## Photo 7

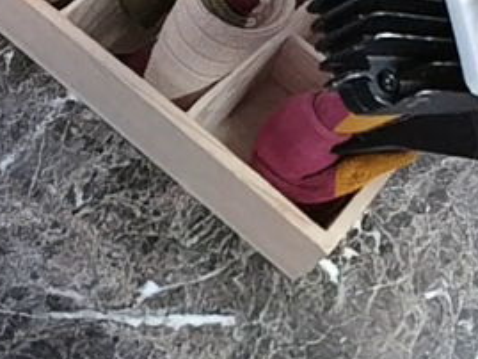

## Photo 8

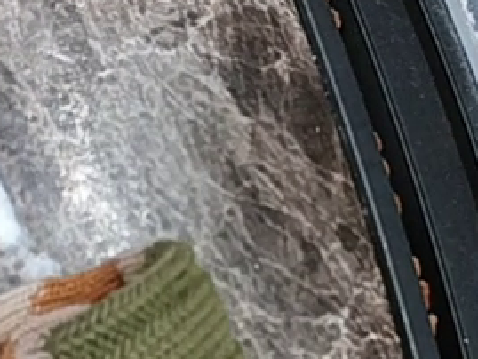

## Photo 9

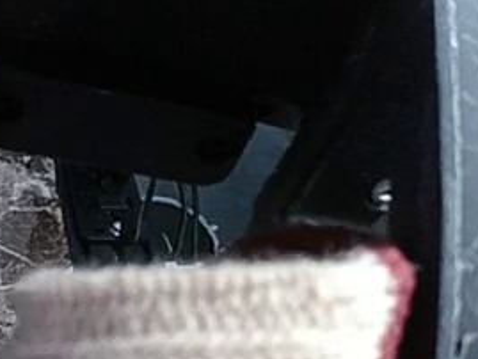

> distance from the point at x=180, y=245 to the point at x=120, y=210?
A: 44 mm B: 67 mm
B
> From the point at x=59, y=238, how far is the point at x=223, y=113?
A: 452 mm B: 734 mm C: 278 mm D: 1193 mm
A
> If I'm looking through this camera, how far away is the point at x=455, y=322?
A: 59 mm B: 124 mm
A
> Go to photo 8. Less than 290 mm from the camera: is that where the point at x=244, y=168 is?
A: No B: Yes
B
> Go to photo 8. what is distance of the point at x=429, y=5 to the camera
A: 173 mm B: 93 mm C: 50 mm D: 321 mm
A
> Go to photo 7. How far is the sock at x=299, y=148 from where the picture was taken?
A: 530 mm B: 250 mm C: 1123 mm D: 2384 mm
B
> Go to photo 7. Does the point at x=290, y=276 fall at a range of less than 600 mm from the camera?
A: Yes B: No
A
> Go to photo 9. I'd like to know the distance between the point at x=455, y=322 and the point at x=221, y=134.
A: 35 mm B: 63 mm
B
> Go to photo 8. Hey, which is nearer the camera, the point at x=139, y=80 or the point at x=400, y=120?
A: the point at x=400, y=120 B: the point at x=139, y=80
B
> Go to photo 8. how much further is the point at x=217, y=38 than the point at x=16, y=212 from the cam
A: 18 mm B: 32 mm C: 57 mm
B
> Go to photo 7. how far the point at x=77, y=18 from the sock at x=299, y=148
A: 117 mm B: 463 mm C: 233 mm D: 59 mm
A
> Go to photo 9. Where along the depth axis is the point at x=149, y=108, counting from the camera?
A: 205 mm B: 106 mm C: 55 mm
B
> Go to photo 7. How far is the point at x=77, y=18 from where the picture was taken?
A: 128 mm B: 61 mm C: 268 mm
C
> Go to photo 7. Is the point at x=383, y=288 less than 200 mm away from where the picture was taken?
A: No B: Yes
A
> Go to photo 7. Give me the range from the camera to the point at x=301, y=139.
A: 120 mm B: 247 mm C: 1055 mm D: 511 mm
B
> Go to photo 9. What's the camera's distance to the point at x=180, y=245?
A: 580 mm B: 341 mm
A
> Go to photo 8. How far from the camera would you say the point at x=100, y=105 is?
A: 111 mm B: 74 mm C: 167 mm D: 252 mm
A
